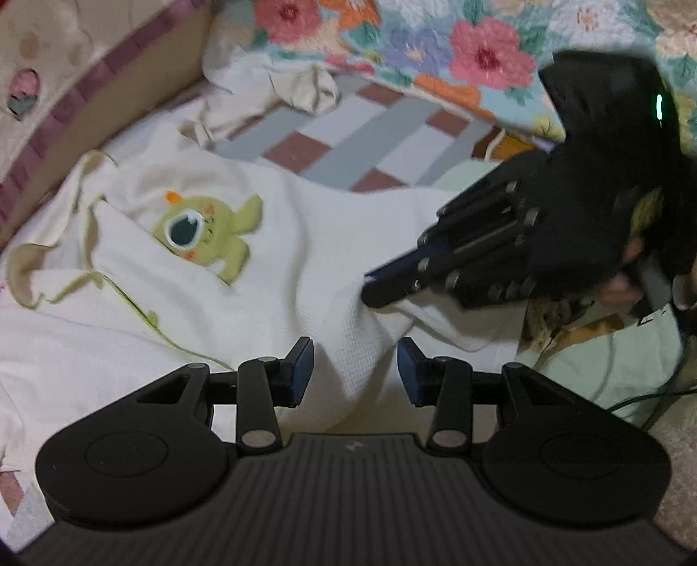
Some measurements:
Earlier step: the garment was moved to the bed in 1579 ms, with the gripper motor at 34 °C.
Question: Estimate the distance from the camera to the flowered quilt at (435,44).
Answer: 18.8 inches

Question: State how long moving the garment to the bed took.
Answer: 1579 ms

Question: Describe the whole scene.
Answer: A white garment with a green one-eyed creature on it lies spread over patterned bedding. A black gripper reaches in from the right and touches the garment, while another black gripper shows along the bottom edge. Colourful flowered fabric is visible at the top.

Question: Need depth of the crumpled cream cloth at (304,89) from the camera.
Answer: 17.4 inches

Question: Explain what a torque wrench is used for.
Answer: A torque wrench is used to tighten a bolt or nut to a specific torque.

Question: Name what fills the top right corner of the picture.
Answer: A flowered quilt or fabric

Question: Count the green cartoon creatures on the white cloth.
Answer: One

